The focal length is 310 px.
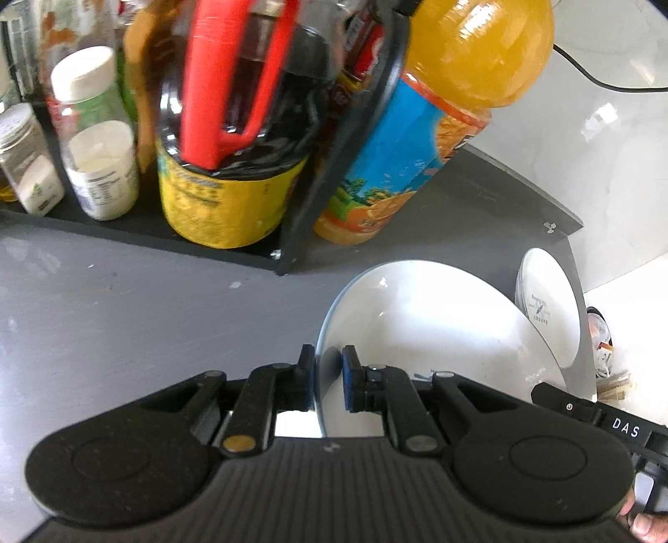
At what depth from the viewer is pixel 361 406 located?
0.343 feet

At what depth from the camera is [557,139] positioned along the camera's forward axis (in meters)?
0.324

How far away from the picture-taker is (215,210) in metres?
0.172

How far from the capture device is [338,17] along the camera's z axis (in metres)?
0.104

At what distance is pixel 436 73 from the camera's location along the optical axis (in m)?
0.125

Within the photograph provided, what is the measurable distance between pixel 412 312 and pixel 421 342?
0.021m

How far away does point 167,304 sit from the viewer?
210 millimetres

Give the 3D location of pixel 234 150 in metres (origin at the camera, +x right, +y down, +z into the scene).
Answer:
(-0.049, -0.065, 0.144)

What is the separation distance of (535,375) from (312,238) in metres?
0.219

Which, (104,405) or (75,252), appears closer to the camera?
(104,405)

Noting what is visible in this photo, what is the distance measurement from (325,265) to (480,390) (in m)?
0.201

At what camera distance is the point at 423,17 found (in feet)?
0.346

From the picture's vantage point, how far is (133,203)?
8.33 inches

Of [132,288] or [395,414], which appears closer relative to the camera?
[395,414]

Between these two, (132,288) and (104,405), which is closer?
(104,405)

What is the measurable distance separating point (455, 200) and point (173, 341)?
1.188ft

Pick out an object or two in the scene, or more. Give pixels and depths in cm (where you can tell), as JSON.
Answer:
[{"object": "black rack", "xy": [301, 201]}, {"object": "red handle", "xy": [234, 138], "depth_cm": 14.0}, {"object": "white plate", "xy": [434, 334], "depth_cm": 20.2}]

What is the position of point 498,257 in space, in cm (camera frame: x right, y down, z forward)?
(22.6, -2.8, 37.8)
